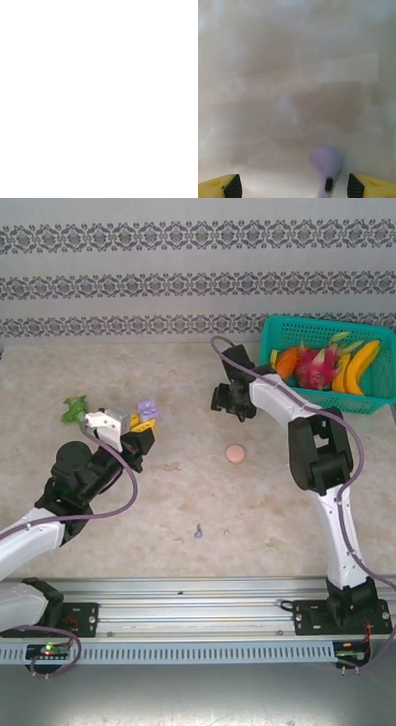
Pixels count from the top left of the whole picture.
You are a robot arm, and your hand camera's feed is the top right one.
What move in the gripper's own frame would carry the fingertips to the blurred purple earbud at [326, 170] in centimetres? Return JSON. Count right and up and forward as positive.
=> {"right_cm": 1.6, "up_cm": 0.4, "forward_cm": 0.5}
